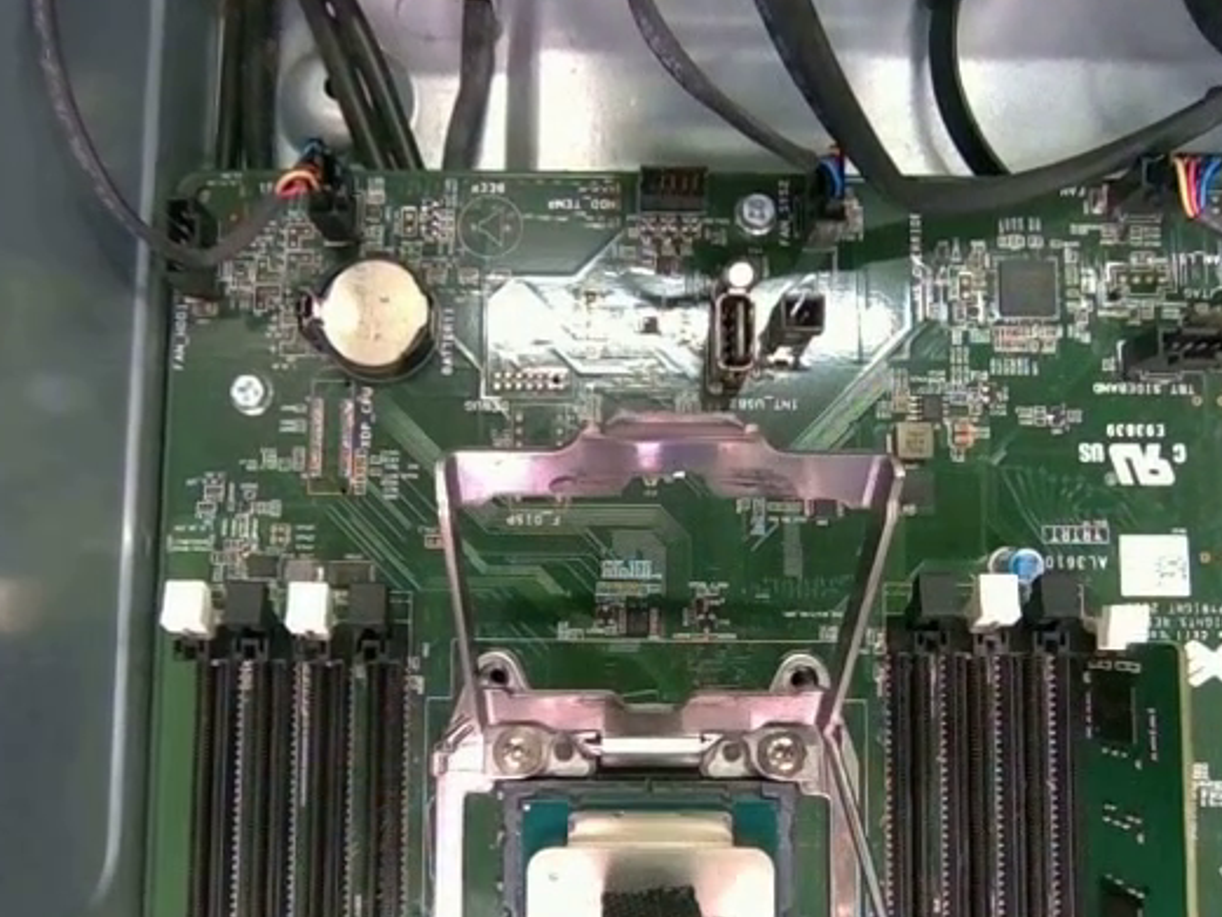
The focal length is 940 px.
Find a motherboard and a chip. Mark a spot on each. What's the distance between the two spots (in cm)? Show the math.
Motherboard: at (784, 655), depth ≈ 17.0 cm
Chip: at (1023, 280), depth ≈ 17.6 cm
Difference across the image ≈ 8.5 cm
Depth difference = 17.6 − 17.0 = 0.6 cm
Total distance = √(difference across the image² + depth difference²) = √(8.5² + 0.6²) = 8.5 cm
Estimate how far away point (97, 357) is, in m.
0.156
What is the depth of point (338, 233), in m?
0.173
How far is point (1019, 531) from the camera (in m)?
0.173
